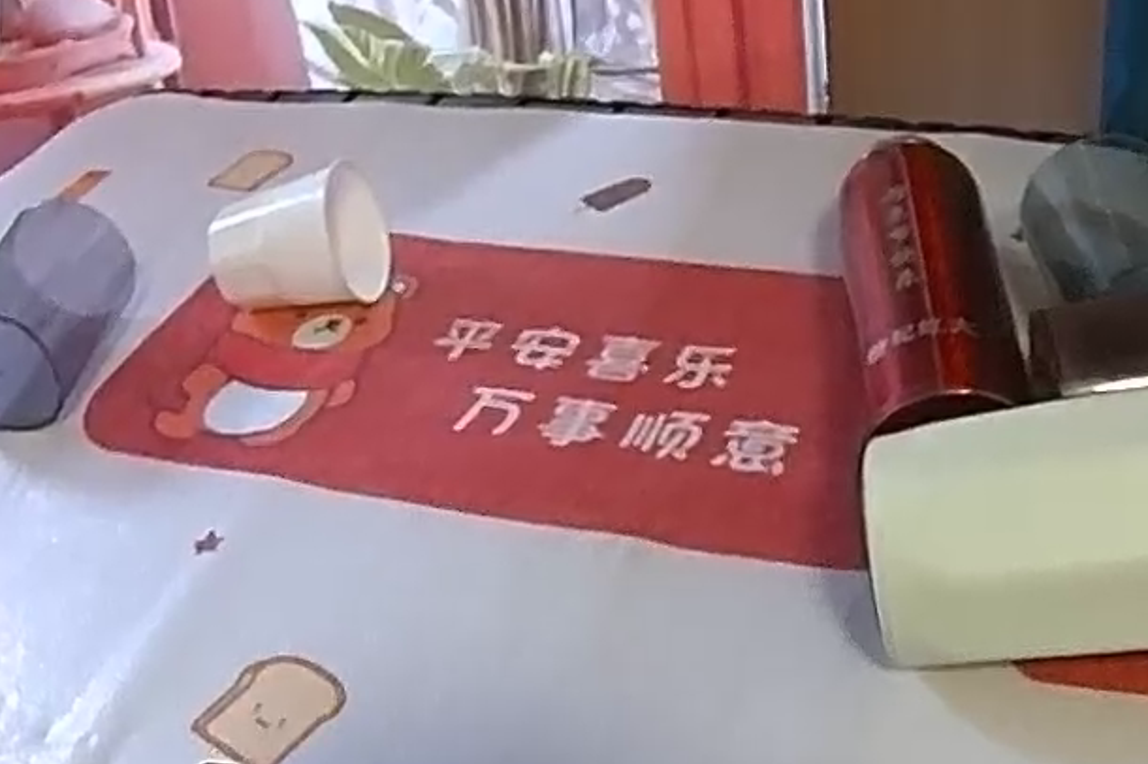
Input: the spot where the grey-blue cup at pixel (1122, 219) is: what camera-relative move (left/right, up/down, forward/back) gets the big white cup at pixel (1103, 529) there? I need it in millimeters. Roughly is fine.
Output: right by 48mm, up by 109mm and forward by 144mm
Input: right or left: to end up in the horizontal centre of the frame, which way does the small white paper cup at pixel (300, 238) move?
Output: right
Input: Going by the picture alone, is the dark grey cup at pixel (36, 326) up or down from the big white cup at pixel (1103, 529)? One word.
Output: up
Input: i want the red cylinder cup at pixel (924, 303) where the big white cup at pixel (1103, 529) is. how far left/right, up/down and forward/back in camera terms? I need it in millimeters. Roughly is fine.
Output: right by 35mm, down by 71mm and back by 107mm
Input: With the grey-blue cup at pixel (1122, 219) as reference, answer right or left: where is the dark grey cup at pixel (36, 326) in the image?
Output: left
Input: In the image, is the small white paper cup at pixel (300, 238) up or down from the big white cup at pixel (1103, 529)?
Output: up
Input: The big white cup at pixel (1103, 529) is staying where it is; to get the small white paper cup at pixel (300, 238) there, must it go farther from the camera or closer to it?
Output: closer
